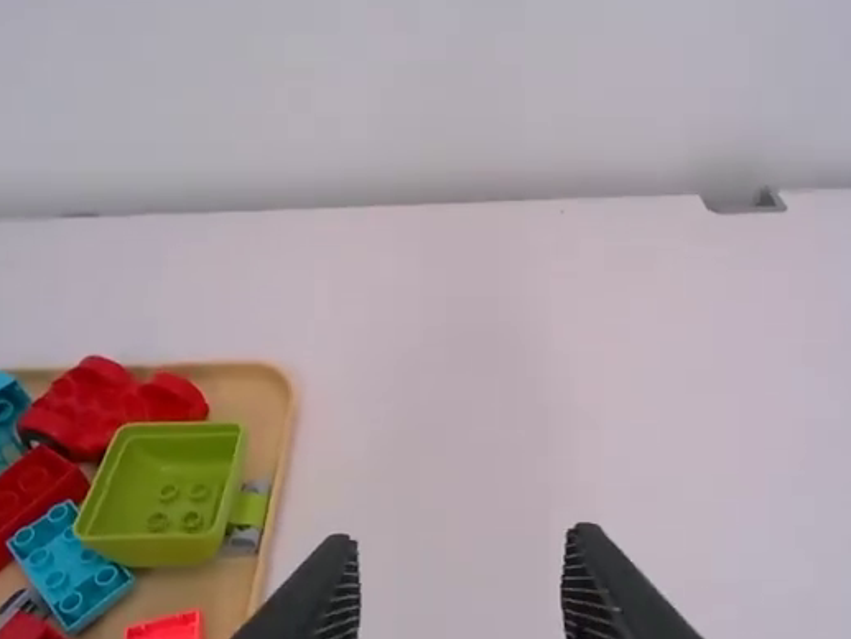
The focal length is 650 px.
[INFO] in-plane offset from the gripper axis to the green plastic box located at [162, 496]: left 14.7 cm, down 13.9 cm
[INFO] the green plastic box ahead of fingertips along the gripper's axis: 17.7 cm
